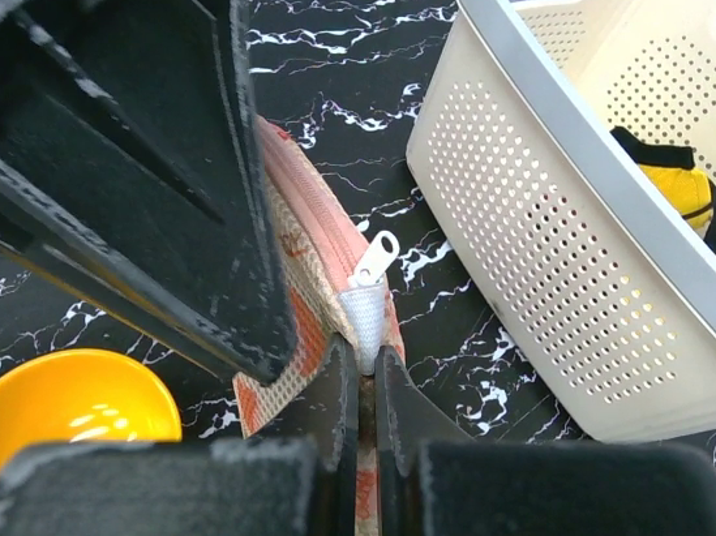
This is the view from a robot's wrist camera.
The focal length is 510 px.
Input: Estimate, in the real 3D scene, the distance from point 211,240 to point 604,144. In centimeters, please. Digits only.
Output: 23.8
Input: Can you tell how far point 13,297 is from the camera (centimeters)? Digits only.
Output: 35.5
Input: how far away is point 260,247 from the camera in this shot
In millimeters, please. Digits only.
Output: 116
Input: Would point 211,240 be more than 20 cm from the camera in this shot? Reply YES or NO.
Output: NO
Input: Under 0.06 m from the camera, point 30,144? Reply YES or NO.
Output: NO
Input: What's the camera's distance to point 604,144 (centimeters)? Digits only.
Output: 27.2
